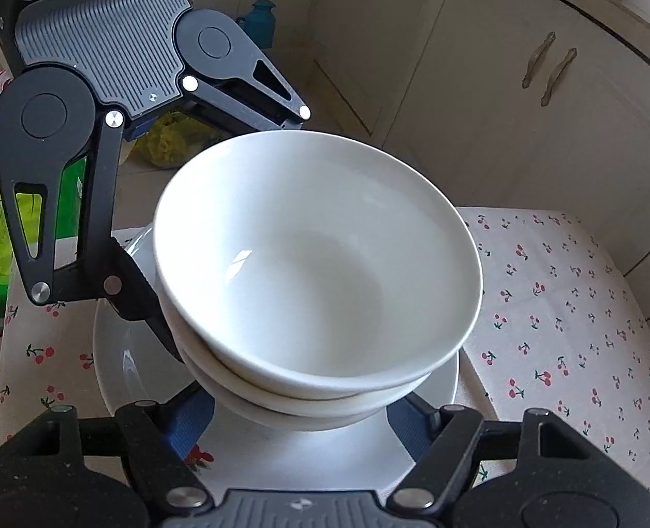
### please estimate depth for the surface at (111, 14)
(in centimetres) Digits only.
10.9

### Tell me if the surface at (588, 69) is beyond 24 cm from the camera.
Yes

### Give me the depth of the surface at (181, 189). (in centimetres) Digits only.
11.6

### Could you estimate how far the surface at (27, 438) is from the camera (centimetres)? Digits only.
6.1

